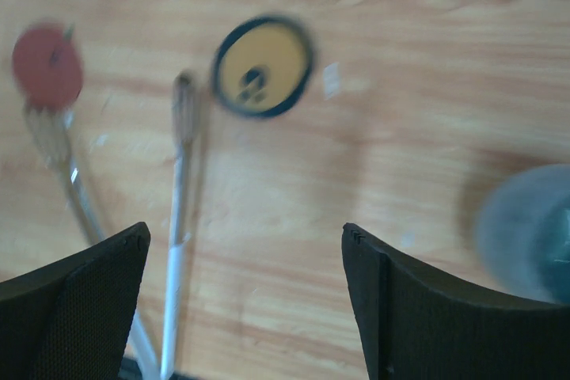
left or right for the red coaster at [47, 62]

Left

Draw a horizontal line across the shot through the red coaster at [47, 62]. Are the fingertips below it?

Yes

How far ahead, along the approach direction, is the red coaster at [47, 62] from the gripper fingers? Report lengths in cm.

23 cm

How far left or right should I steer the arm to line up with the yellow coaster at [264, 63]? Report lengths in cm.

Right by 1 cm

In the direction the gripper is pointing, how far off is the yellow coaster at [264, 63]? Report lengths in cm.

18 cm

